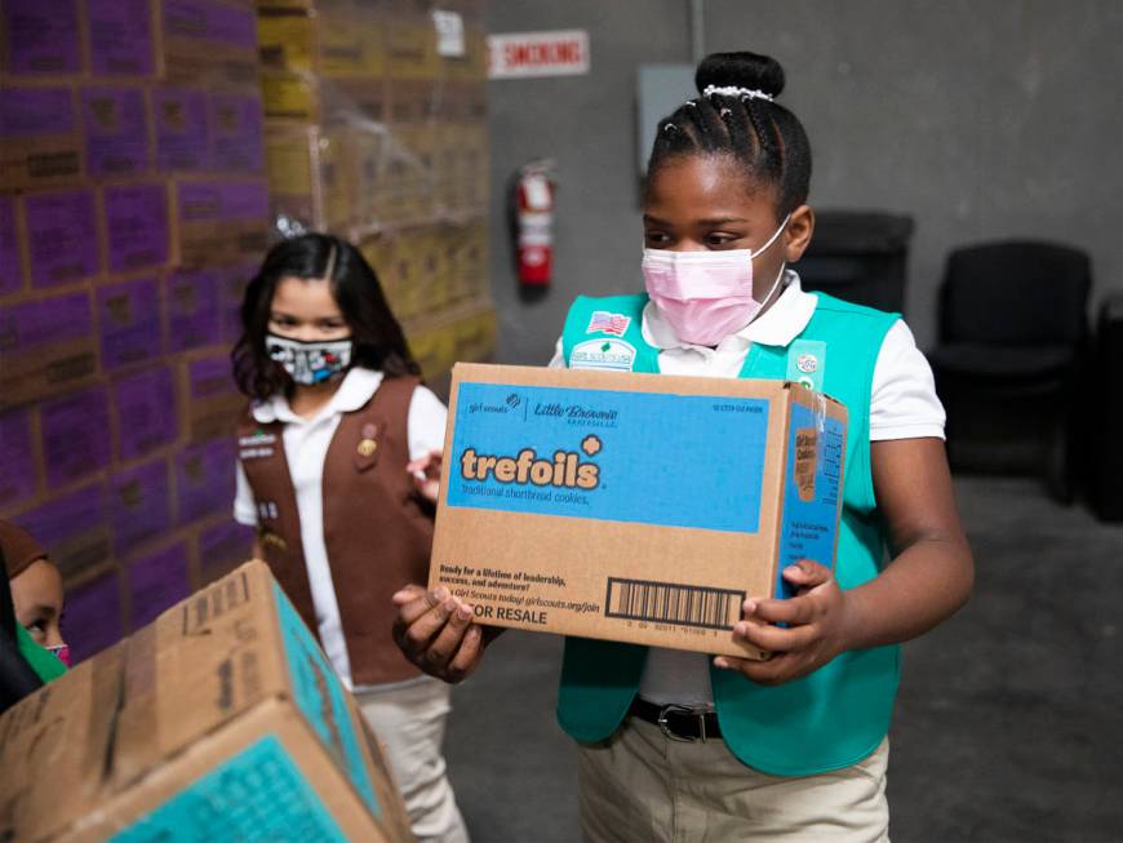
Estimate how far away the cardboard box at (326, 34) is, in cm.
377.5
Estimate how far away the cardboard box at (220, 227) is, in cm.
316.8
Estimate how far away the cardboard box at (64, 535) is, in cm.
264.3
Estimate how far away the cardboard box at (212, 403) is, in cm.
314.3
